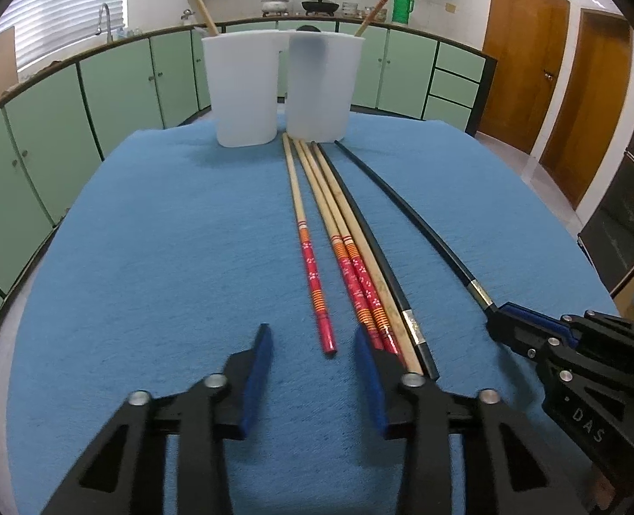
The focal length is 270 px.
Q: How long would a straight line from the blue cloth at (150, 271) to point (499, 344) be?
A: 22.0 centimetres
Q: Which is more close to camera, point (346, 321) or point (424, 391)?
A: point (424, 391)
Q: Can you tell how far point (499, 103) is from the camera?
A: 177.2 centimetres
Q: Please identify which of point (382, 358) and the blue cloth at (150, 271) is nearest the camera.
A: point (382, 358)
